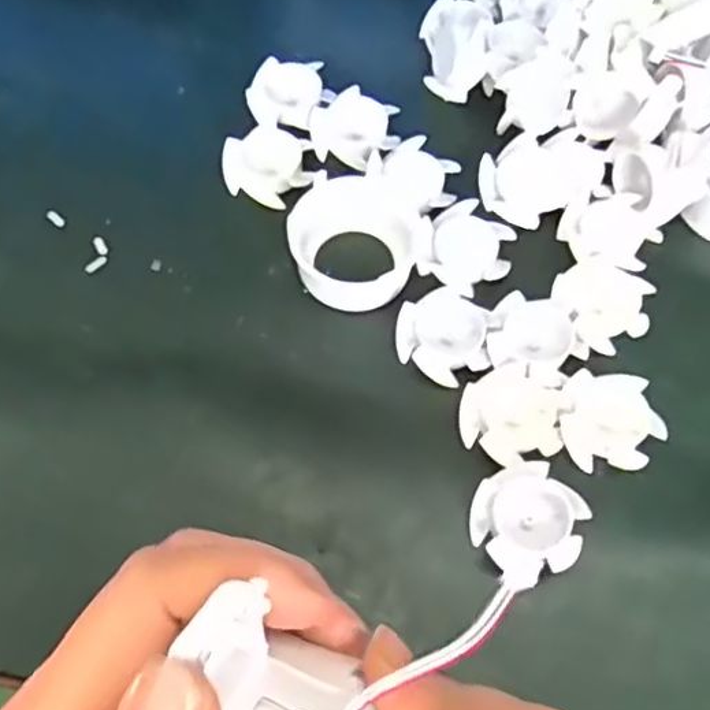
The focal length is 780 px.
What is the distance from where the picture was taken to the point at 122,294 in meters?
0.334

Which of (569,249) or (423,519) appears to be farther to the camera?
(569,249)

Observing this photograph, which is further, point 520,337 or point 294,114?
point 294,114

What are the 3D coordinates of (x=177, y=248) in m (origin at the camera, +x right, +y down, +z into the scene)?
(-0.079, -0.047, 0.348)

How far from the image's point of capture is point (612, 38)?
0.363m

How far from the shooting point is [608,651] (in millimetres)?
271

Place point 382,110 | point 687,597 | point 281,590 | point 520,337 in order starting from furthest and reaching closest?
point 382,110 → point 520,337 → point 687,597 → point 281,590

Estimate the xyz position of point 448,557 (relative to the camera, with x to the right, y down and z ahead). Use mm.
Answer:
(34, 75, 287)

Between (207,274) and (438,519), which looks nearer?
(438,519)

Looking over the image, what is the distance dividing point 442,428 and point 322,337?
0.207 feet

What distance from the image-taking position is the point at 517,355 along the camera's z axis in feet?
1.037

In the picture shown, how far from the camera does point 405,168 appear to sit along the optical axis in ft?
1.168

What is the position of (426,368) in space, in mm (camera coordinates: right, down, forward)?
(29, 6, 318)

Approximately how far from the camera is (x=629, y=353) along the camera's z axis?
326mm

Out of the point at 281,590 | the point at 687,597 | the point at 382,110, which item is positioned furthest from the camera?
the point at 382,110

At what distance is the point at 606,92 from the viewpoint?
361mm

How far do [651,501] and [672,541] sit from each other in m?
0.016

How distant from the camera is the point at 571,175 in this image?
1.166 feet

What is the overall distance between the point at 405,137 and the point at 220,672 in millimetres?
265

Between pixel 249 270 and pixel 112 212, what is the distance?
0.230ft

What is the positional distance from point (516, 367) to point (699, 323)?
87 millimetres

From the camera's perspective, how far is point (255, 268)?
0.342m

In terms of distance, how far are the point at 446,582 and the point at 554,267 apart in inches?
5.65
